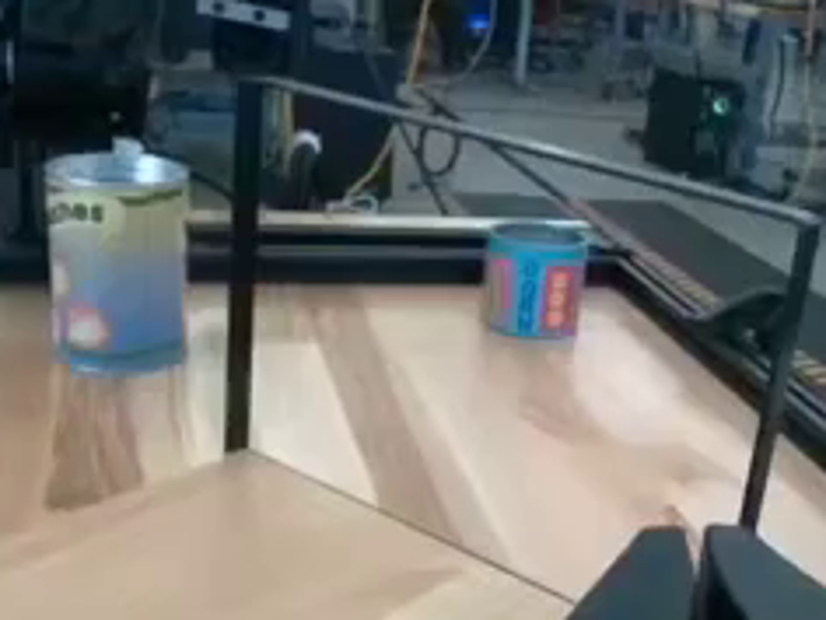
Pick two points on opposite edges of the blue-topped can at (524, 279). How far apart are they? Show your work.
Actual span: about 6.1 cm
Edge pixels: (488, 276), (582, 285)
Span in the image = sqrt((582 - 488)^2 + (285 - 276)^2) = 94 px
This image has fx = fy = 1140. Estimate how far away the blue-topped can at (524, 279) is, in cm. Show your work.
Distance from the camera = focal length * actual span / span in the image = 1140 * 6.1 / 94 = 74.0 cm
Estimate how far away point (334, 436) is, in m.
0.537
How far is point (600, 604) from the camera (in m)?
0.085
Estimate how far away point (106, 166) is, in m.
0.550
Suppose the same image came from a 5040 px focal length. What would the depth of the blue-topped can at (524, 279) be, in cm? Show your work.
Distance from the camera = focal length * actual span / span in the image = 5040 * 6.1 / 94 = 327.1 cm
